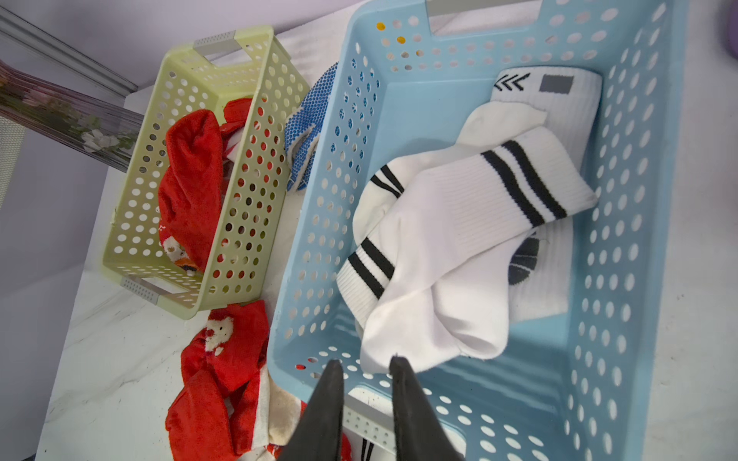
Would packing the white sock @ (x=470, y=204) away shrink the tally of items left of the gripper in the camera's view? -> No.
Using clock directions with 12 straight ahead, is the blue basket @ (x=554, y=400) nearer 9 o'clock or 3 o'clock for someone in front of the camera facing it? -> 9 o'clock.
